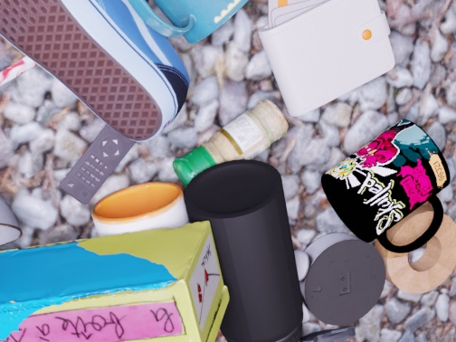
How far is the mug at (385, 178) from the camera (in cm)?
82.8
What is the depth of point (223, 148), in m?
0.749
